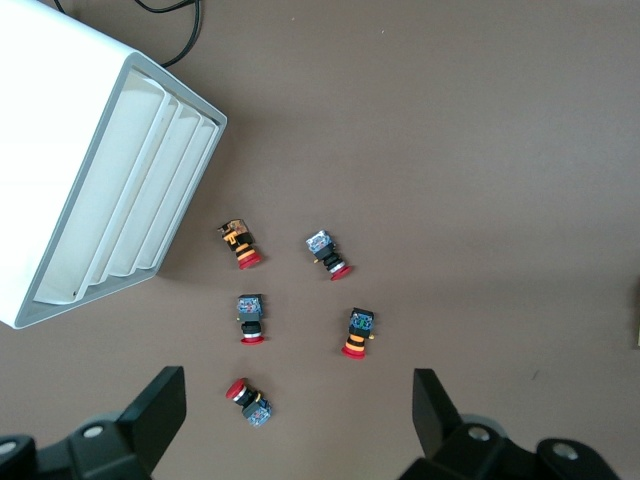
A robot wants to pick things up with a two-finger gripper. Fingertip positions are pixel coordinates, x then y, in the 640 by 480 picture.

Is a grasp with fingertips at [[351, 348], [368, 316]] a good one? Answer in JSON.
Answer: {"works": false, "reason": "too_narrow"}

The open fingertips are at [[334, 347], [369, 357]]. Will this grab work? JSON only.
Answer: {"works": true}

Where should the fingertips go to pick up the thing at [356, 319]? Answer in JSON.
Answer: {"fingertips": [[342, 327], [377, 337]]}

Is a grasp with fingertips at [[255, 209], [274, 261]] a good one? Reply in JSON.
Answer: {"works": false, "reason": "misses"}

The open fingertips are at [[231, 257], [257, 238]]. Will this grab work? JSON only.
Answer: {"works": true}

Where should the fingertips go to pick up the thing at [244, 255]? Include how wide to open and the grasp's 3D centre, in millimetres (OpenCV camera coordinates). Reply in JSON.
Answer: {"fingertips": [[227, 250], [255, 234]], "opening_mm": 53, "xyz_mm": [-132, -3, 628]}

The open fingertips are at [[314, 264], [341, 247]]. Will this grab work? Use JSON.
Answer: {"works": true}

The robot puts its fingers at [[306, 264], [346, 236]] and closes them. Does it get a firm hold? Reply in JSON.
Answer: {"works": true}

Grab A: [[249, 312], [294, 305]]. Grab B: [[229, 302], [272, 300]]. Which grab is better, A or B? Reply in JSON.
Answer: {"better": "B", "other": "finger_hits_object"}

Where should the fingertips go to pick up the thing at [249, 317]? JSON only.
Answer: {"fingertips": [[235, 318], [269, 317]]}

